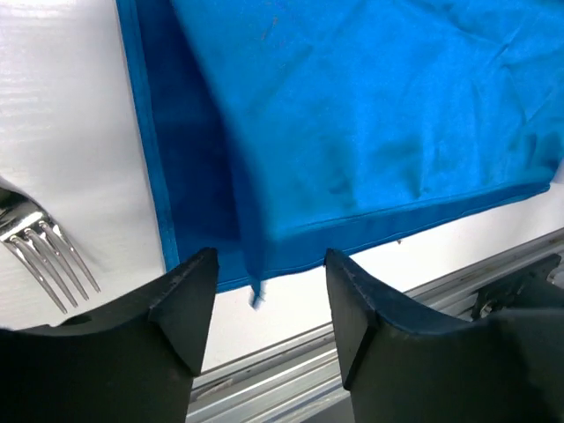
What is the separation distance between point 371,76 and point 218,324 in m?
0.21

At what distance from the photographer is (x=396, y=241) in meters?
0.33

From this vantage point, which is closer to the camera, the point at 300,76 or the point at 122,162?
the point at 122,162

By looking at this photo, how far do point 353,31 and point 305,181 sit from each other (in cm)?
10.1

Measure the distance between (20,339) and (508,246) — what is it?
1.706ft

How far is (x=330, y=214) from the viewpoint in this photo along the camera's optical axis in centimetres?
26.9

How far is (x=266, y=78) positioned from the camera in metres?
0.20

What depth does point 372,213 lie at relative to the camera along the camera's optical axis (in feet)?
0.96

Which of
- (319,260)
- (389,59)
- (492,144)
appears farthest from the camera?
(492,144)

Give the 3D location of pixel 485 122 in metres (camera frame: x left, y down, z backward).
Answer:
(-0.186, -0.087, -0.317)

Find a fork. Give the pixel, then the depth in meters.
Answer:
(44, 251), 0.177 meters

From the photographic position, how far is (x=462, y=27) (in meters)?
0.26

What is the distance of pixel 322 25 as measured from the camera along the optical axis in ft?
0.67

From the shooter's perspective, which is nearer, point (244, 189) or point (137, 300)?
point (137, 300)

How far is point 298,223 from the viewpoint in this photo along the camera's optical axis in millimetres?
256

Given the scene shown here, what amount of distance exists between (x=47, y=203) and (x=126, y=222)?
3.9 cm

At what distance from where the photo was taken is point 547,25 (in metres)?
0.30

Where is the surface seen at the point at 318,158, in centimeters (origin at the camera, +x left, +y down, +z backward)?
(-2.4, -4.1, -24.2)
